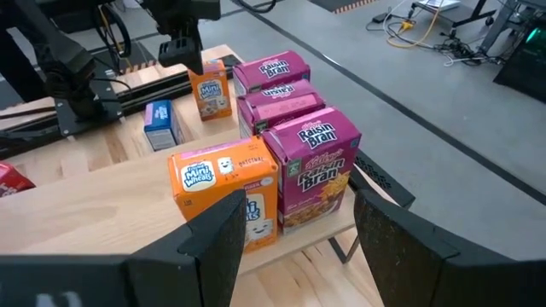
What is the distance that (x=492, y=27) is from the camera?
2.357m

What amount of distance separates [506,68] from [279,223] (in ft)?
8.543

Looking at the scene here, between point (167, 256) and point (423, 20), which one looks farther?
point (423, 20)

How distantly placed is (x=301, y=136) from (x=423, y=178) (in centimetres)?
156.1

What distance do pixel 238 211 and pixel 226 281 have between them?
2.1 centimetres

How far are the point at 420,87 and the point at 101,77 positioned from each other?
216.7cm

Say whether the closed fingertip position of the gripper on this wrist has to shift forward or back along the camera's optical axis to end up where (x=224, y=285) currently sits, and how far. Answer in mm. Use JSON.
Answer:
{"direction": "back", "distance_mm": 32}

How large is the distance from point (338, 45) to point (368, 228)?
2.819 meters

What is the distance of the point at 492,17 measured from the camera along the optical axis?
8.986 ft

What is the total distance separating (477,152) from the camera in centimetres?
167.6

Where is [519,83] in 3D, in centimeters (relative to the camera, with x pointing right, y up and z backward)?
(182.6, 53.6, -205.5)

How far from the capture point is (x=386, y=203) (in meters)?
0.090

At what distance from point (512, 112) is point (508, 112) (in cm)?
2.5

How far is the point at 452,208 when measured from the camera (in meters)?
1.412

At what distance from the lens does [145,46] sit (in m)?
2.634

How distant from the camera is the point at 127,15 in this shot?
3.183 metres

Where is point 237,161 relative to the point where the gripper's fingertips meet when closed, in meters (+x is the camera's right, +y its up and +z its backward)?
(-0.038, 0.014, -0.091)

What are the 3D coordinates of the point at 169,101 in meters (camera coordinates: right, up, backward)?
(-0.188, 0.094, -0.487)

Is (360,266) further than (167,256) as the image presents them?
Yes

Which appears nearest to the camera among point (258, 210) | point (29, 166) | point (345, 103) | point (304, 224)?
point (258, 210)

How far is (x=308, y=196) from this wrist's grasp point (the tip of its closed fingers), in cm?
15.3

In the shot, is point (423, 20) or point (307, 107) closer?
point (307, 107)

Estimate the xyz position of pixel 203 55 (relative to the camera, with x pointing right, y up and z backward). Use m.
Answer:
(-0.222, 0.307, -0.844)

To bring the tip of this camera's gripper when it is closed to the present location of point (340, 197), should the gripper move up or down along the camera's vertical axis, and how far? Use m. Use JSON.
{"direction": "down", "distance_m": 0.027}

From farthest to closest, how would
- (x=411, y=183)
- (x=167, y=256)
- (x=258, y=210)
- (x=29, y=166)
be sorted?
1. (x=411, y=183)
2. (x=29, y=166)
3. (x=258, y=210)
4. (x=167, y=256)

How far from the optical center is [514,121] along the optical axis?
185.3 cm

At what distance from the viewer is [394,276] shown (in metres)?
0.077
